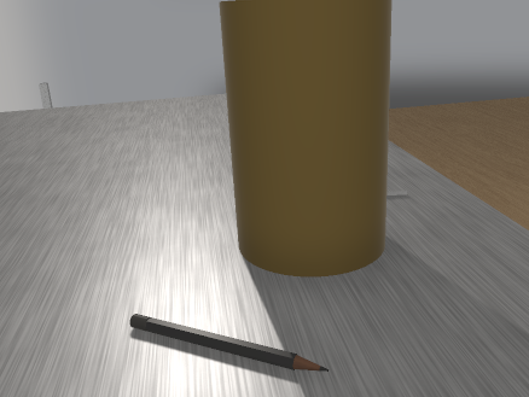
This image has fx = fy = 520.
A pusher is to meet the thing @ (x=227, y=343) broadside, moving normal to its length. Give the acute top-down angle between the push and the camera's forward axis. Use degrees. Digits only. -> 25
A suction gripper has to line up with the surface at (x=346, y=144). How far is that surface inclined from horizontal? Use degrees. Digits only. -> 90
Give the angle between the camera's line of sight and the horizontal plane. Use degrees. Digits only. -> 21
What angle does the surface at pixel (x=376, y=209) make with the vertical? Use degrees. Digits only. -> 0
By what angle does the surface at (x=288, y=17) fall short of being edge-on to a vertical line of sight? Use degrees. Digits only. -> 0
